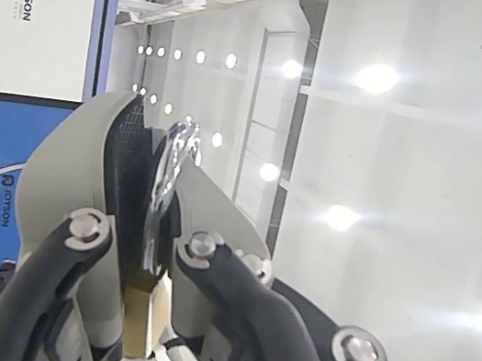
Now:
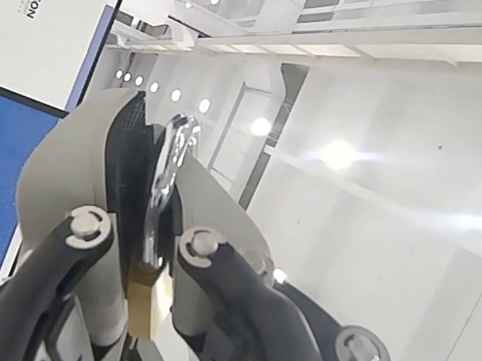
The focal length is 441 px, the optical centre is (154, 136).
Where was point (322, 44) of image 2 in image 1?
out of view
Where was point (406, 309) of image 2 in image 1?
[477, 219]
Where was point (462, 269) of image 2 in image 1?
out of view
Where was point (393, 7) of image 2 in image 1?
out of view
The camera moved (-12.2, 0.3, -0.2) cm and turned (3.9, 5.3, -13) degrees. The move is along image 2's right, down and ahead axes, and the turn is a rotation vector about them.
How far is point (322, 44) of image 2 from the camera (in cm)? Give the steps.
Same point in image 1: out of view, so can't triangulate
Estimated depth ≈ 861.7 cm
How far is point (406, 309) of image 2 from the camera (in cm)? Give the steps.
Same point in image 1: (477, 219)
Lens distortion: too large to triangulate
Estimated depth ≈ 685.3 cm
